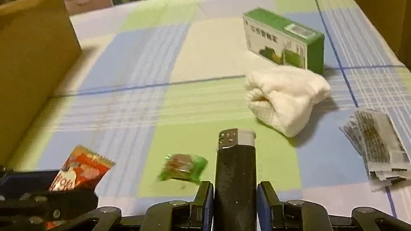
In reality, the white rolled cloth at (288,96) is 7 centimeters wide.
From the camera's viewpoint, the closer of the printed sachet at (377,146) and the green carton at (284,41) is the printed sachet.
